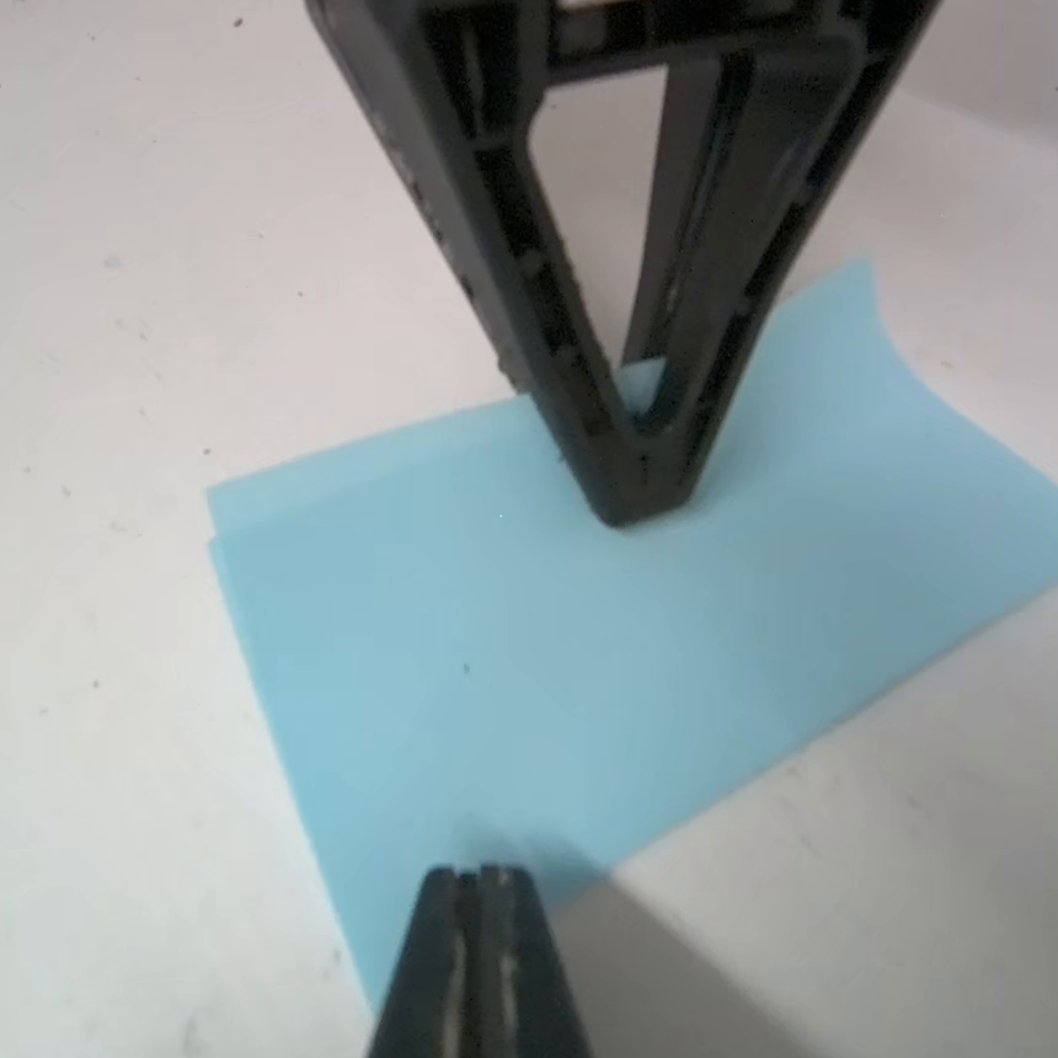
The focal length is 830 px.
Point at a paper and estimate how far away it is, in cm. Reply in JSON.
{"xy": [530, 678], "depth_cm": 11.8}
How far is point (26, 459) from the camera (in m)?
0.142
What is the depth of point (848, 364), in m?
0.146
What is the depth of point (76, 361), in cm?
15.4
